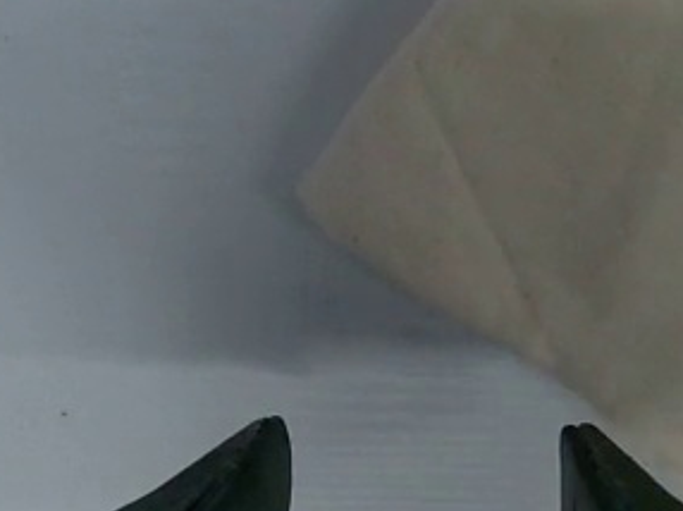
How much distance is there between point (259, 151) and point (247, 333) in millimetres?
34

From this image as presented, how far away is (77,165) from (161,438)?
0.183ft

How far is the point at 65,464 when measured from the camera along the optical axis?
18.5cm

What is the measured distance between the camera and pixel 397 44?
0.441ft

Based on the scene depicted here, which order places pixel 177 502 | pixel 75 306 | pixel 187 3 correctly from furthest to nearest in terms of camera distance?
pixel 75 306 > pixel 187 3 > pixel 177 502

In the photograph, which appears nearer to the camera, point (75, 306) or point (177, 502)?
point (177, 502)

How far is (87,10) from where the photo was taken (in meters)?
0.14

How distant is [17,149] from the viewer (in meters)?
0.15

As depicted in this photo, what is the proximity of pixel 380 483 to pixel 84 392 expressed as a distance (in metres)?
0.06

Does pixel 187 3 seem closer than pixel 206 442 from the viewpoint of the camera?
Yes

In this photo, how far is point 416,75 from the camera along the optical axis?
0.14 m

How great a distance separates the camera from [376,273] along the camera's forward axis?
0.15 m

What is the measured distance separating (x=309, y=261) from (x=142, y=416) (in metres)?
0.05

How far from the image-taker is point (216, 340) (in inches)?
6.51

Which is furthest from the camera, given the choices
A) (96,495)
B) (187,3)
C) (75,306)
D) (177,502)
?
(96,495)

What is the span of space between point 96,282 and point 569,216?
79mm

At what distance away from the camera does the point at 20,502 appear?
0.19 m

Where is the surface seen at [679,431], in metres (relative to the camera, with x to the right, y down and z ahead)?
(0.062, 0.032, 0.164)

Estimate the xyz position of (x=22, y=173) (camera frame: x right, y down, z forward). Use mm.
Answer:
(-49, -12, 153)

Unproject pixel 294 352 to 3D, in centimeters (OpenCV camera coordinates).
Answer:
(-0.8, 1.7, 16.5)

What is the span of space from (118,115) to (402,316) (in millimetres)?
54

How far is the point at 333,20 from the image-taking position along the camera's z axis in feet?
0.44

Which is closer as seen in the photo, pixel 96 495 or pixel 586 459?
pixel 586 459
